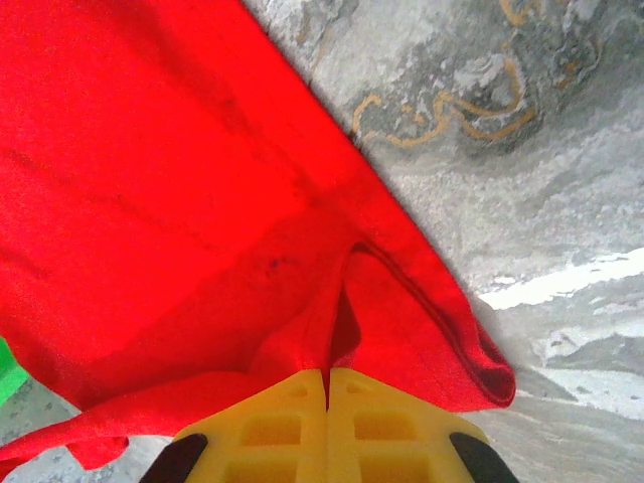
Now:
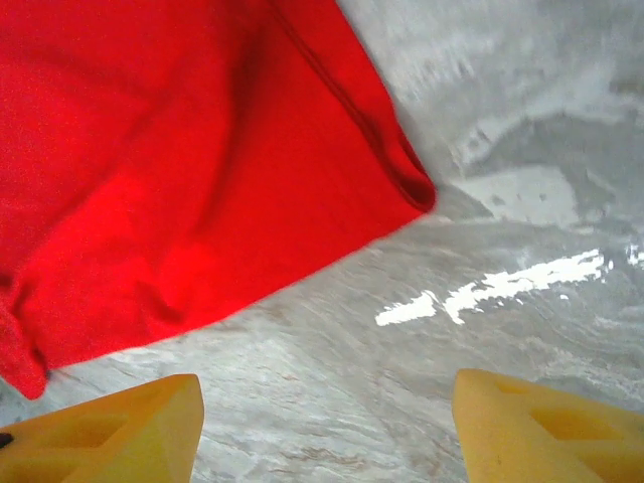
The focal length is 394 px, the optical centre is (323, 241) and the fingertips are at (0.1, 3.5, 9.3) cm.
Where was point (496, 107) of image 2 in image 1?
[583, 321]
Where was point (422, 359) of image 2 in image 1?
out of view
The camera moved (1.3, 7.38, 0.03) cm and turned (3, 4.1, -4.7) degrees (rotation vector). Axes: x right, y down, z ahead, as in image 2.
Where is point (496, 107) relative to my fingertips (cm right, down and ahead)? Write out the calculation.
In image 1: (583, 321)
Lens distortion: small
With the camera's turn undone = (583, 321) rotated by (-3, -4.1, 4.7) degrees = (539, 358)
Disparity in y = 358 - 107 = 251 px
Pixels from centre = 358 - 241 = 117 px
Depth = (focal length · move down - pixels from centre · move ahead) / disparity = (394 · 7.38 - 117 · 0.03) / 251 = (2907.72 - 3.51) / 251 = 2904.21 / 251 = 11.6 cm
Right of the camera = (x - centre x) · depth / focal length = (496 - 323) · 11.6 / 394 = 5.1 cm
Down from the camera = (y - centre y) · depth / focal length = (107 - 241) · 11.6 / 394 = -3.9 cm
Offset = (right, down, depth) - fingertips = (5.1, -3.9, 11.6) - (0.1, 3.5, 9.3) = (5.0, -7.4, 2.3) cm
Between the fingers? no
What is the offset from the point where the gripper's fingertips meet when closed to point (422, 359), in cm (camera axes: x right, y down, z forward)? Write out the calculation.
In image 1: out of view, so can't triangulate
Depth by eye ≈ 17.6 cm
Right of the camera = (x - centre x) · depth / focal length = (422 - 323) · 17.6 / 394 = 4.4 cm
Down from the camera = (y - centre y) · depth / focal length = (359 - 241) · 17.6 / 394 = 5.3 cm
Offset = (right, down, depth) - fingertips = (4.4, 5.3, 17.6) - (0.1, 3.5, 9.3) = (4.3, 1.8, 8.3) cm
Between the fingers? no
